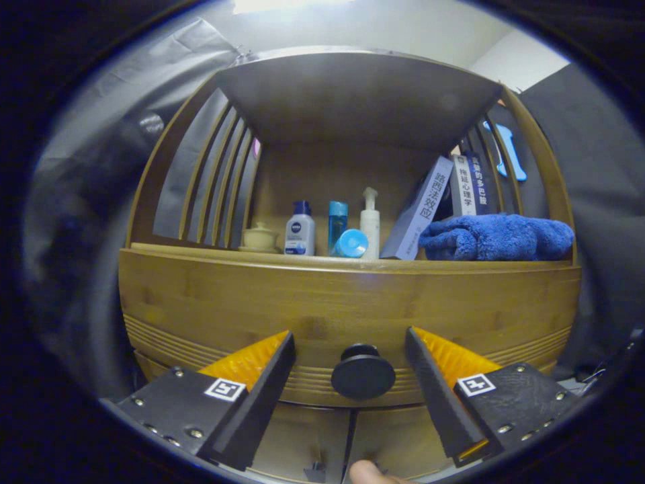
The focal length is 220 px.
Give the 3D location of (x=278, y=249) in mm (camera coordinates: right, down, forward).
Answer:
(-106, 20, 520)

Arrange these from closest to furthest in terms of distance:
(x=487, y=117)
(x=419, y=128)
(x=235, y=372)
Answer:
(x=235, y=372)
(x=487, y=117)
(x=419, y=128)

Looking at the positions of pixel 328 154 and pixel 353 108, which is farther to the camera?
pixel 328 154

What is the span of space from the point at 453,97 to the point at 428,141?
0.203m

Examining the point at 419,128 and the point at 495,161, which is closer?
the point at 495,161

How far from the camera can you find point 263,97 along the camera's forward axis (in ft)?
1.246

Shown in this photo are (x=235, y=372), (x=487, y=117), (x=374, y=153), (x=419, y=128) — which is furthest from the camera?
(x=374, y=153)

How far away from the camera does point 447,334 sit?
0.423 feet

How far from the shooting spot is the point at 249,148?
0.516 metres

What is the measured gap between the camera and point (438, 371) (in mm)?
76

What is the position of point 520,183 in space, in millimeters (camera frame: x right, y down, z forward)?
(699, -258, 526)

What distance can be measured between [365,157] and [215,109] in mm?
727

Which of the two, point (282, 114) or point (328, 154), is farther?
point (328, 154)

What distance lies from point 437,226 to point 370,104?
0.354 metres

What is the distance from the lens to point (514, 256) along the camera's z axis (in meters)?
0.147

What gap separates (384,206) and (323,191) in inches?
6.51

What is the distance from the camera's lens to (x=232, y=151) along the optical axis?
45.6cm

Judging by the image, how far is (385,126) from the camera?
47.1 centimetres

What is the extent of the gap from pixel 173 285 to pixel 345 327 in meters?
0.144

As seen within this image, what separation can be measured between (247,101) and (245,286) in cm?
49.8

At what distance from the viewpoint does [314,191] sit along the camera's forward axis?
1.884 feet

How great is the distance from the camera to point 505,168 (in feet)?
0.905

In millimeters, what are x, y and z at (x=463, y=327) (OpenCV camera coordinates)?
(103, 73, 128)
